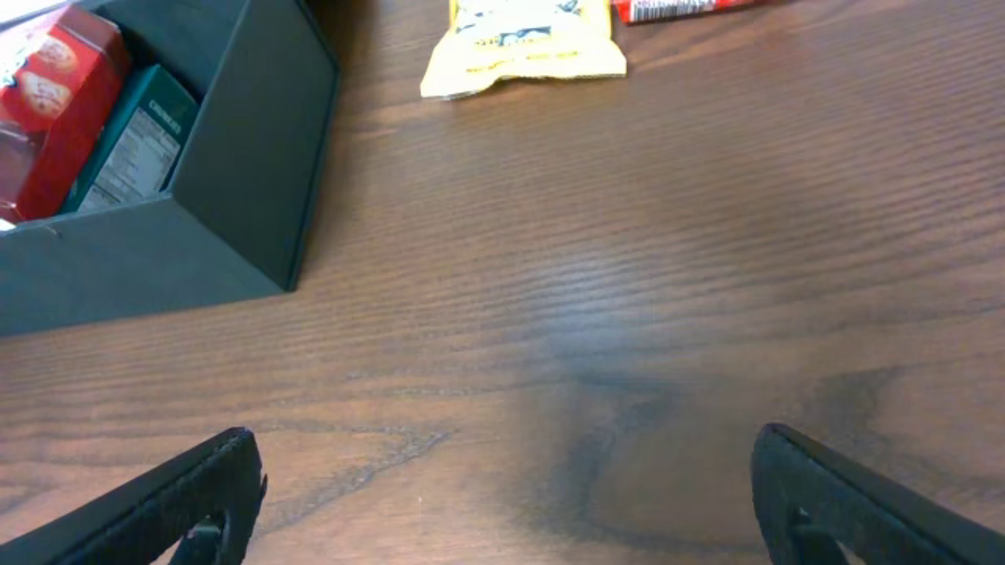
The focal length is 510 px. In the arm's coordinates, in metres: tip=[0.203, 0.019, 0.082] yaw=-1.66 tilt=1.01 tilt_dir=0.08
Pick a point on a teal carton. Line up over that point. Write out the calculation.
Teal carton: at (131, 164)
Where the gripper would land: (568, 527)
Offset right in the picture: about -0.241 m
Offset up in the picture: about 0.194 m
Picture right, in the arm's axes = (cos(yaw), sin(yaw)) = (cos(-1.66), sin(-1.66)) = (-0.089, -0.996)
Picture up, in the arm's axes = (-sin(yaw), cos(yaw)) = (0.996, -0.089)
Move = offset right * picture right + offset up * picture up = -0.241 * (-0.089, -0.996) + 0.194 * (0.996, -0.089) = (0.215, 0.223) m
Target = tip + move = (0.203, 0.019) + (0.215, 0.223) = (0.418, 0.242) m
Distance to move = sqrt(0.215^2 + 0.223^2) = 0.310 m
Lined up already (within 0.02 m)? 0.310 >= 0.02, so no
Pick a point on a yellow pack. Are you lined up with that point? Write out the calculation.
Yellow pack: at (514, 38)
Where the gripper would land: (568, 527)
Offset right in the picture: about -0.010 m
Offset up in the picture: about 0.237 m
Picture right, in the arm's axes = (cos(yaw), sin(yaw)) = (cos(-1.66), sin(-1.66)) = (-0.089, -0.996)
Picture up, in the arm's axes = (-sin(yaw), cos(yaw)) = (0.996, -0.089)
Move = offset right * picture right + offset up * picture up = -0.010 * (-0.089, -0.996) + 0.237 * (0.996, -0.089) = (0.237, -0.011) m
Target = tip + move = (0.203, 0.019) + (0.237, -0.011) = (0.440, 0.008) m
Distance to move = sqrt(0.237^2 + (-0.011)^2) = 0.237 m
Lined up (within 0.02 m)? 0.237 >= 0.02, so no
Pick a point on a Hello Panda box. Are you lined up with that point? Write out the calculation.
Hello Panda box: at (65, 57)
Where the gripper would land: (568, 527)
Offset right in the picture: about -0.250 m
Offset up in the picture: about 0.230 m
Picture right, in the arm's axes = (cos(yaw), sin(yaw)) = (cos(-1.66), sin(-1.66)) = (-0.089, -0.996)
Picture up, in the arm's axes = (-sin(yaw), cos(yaw)) = (0.996, -0.089)
Move = offset right * picture right + offset up * picture up = -0.250 * (-0.089, -0.996) + 0.230 * (0.996, -0.089) = (0.251, 0.229) m
Target = tip + move = (0.203, 0.019) + (0.251, 0.229) = (0.454, 0.248) m
Distance to move = sqrt(0.251^2 + 0.229^2) = 0.340 m
Lined up (within 0.02 m)? 0.340 >= 0.02, so no
